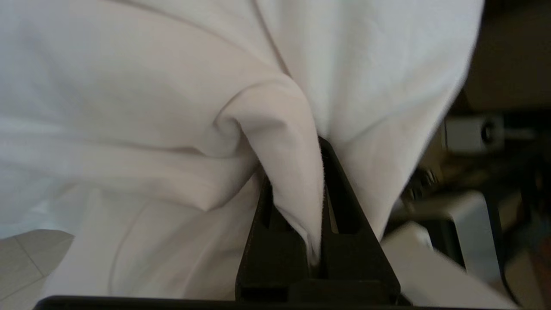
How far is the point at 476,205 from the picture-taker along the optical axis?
337 mm

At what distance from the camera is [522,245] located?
15.11 inches

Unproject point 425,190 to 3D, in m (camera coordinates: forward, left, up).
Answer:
(0.380, -0.202, -0.044)

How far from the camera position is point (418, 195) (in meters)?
0.38

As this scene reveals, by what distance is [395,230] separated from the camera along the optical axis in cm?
33.6

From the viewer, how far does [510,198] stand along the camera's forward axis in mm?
364

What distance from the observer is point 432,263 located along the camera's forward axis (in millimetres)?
282

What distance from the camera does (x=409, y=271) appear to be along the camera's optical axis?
0.930 ft

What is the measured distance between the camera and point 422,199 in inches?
14.37

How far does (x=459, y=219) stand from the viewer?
330mm
